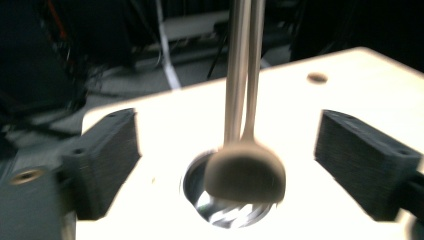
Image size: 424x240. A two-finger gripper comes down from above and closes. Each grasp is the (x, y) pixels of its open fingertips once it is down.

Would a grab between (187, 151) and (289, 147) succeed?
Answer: No

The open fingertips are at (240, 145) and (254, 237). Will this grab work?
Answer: Yes

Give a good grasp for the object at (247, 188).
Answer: [[192, 182], [294, 193]]

